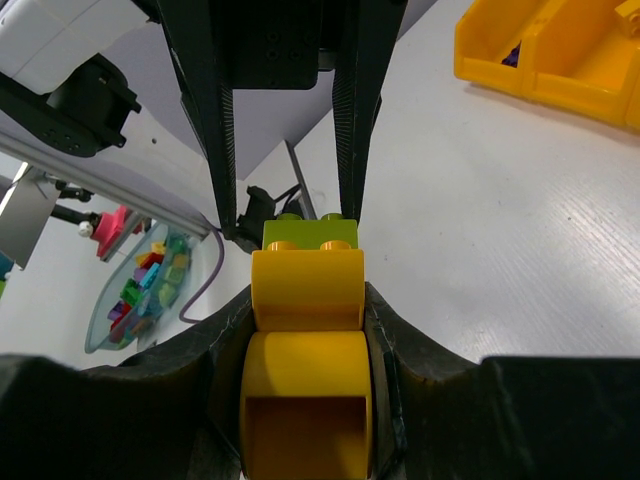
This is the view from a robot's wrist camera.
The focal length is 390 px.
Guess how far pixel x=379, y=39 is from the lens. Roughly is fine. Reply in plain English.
The z-distance from the camera to pixel x=379, y=39 is 13 centimeters.
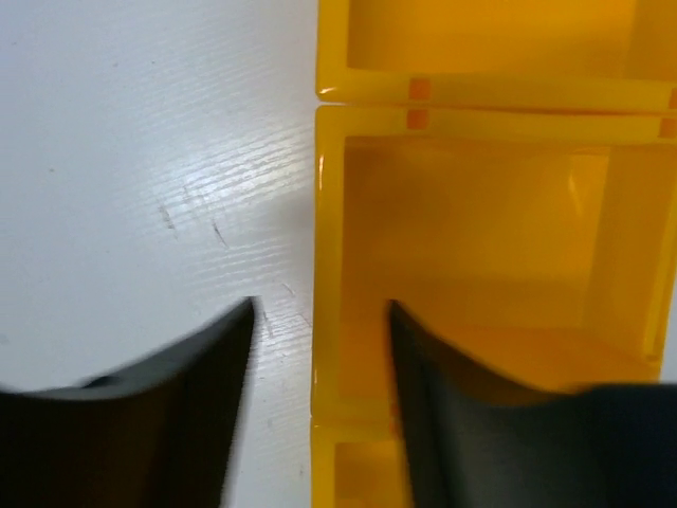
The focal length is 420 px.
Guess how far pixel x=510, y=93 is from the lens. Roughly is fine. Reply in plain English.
The z-distance from the camera to pixel x=510, y=93 is 14 centimeters.
